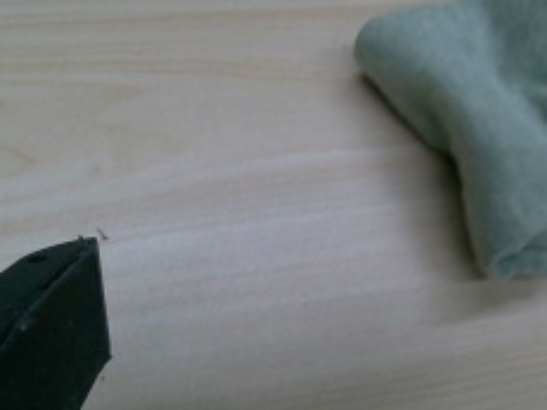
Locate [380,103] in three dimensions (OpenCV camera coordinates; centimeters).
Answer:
(3.5, -3.3, 16.7)

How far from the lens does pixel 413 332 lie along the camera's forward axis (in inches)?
5.22

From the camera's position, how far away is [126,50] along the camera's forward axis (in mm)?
171

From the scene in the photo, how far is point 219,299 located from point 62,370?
60 mm

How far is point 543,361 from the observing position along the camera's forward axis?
0.130 m

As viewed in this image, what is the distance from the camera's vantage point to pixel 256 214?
14.6 centimetres

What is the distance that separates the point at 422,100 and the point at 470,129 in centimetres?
2.0

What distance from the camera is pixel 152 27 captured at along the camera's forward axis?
0.579ft

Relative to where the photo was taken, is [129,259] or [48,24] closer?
[129,259]

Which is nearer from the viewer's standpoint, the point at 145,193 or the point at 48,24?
the point at 145,193

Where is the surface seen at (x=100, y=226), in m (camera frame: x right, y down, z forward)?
(-0.046, 0.006, 0.142)

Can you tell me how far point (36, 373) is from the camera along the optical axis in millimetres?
70

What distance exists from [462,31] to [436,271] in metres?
0.072

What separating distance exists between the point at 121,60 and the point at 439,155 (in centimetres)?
10.5

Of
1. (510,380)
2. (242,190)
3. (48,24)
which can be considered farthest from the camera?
(48,24)

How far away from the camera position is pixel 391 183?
0.503 feet

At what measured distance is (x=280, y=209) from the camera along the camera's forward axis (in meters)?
0.147

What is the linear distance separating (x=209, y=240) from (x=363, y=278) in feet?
0.142

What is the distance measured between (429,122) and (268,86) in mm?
52

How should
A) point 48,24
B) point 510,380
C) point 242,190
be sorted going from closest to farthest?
point 510,380
point 242,190
point 48,24

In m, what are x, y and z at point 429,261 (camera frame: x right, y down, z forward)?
(0.044, 0.016, 0.142)

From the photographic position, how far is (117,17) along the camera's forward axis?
17.8 centimetres

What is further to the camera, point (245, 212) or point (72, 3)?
point (72, 3)
